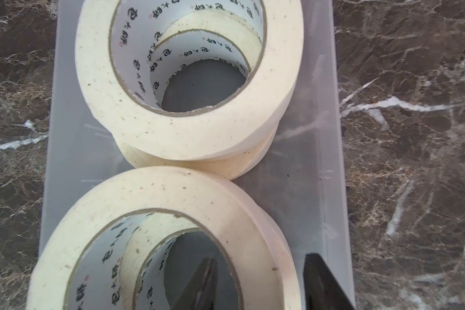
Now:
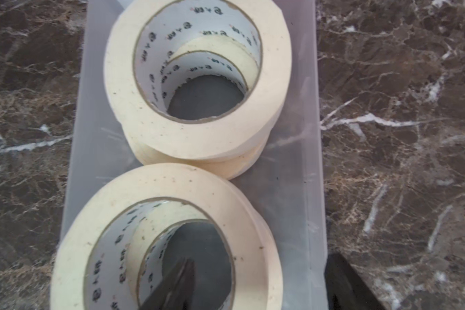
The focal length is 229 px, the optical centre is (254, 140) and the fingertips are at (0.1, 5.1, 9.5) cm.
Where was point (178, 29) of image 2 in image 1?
[165, 4]
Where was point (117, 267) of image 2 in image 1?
[107, 286]
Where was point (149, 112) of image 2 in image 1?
[131, 105]
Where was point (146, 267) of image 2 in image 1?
[143, 283]
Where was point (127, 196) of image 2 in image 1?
[110, 208]
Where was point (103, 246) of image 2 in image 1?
[86, 268]
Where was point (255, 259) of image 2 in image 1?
[267, 280]
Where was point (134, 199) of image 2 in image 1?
[118, 212]
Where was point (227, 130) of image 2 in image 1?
[226, 123]
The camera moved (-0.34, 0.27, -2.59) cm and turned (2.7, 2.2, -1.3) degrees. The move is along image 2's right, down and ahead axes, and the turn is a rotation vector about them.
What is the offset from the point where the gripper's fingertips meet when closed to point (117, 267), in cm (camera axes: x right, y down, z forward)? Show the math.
In image 1: (107, 286)
Lens distortion: small
Corrected for the turn = (107, 286) rotated by (-2.7, -2.2, 1.3) degrees = (86, 302)
Shift in y = 302 - 267 = 35 px
Pixels from centre = 302 - 140 = 162 px
Depth = (focal length * move down - pixels from centre * move ahead) / shift = (229 * 0.27 - 162 * (-2.59)) / 35 = (61.83 - (-419.58)) / 35 = 481.41 / 35 = 13.8 cm
Right of the camera ≈ -8.3 cm
Down from the camera ≈ 7.1 cm
From the fingertips = (right, down, depth) - fingertips = (-8.3, 7.1, 13.8) - (0.1, 5.1, 9.5) = (-8.4, 2.0, 4.3) cm
Would closing now pinch that exact spot? no
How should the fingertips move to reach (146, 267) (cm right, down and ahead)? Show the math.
In image 1: (143, 283)
Lens distortion: small
Corrected for the turn = (143, 283) rotated by (-2.7, -2.2, 1.3) degrees = (125, 299)
Shift in y = 299 - 267 = 32 px
Pixels from centre = 299 - 140 = 159 px
Depth = (focal length * move down - pixels from centre * move ahead) / shift = (229 * 0.27 - 159 * (-2.59)) / 32 = (61.83 - (-411.81)) / 32 = 473.64 / 32 = 14.8 cm
Right of the camera ≈ -7.0 cm
Down from the camera ≈ 7.6 cm
From the fingertips = (right, down, depth) - fingertips = (-7.0, 7.6, 14.8) - (0.1, 5.1, 9.5) = (-7.1, 2.5, 5.3) cm
Would closing now pinch that exact spot? no
